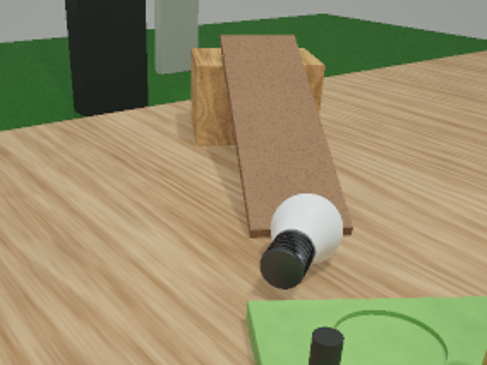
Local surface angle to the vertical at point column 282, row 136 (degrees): 68 deg
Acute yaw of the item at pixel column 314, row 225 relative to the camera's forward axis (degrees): 19 deg
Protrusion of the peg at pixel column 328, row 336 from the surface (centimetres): 3.4 centimetres
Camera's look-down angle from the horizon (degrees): 22 deg
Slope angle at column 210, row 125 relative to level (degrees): 90 deg
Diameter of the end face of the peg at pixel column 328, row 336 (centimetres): 1.2 centimetres
